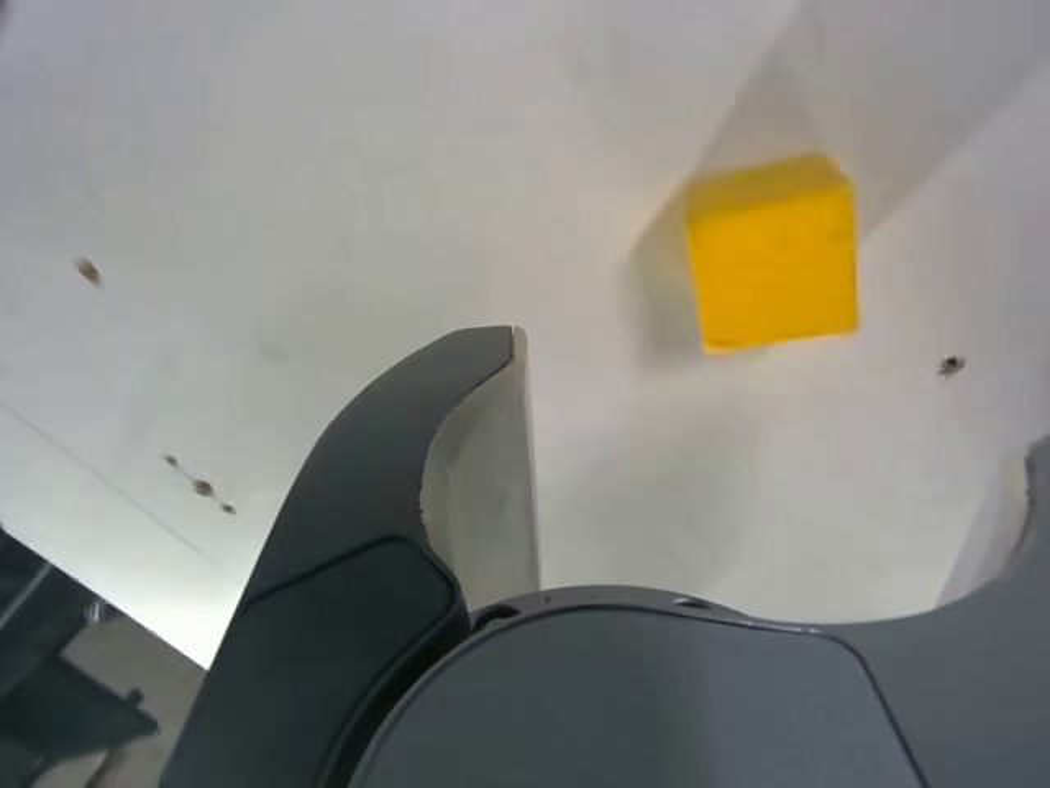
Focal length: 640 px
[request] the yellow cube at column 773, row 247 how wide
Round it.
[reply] 4 centimeters.
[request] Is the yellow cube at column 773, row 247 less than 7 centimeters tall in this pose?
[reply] Yes.
